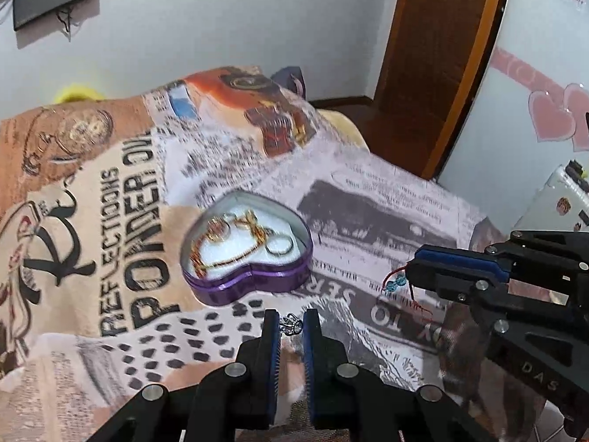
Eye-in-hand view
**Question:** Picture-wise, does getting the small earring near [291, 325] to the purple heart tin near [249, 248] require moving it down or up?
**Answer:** up

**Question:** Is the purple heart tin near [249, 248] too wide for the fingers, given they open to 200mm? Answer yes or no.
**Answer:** no

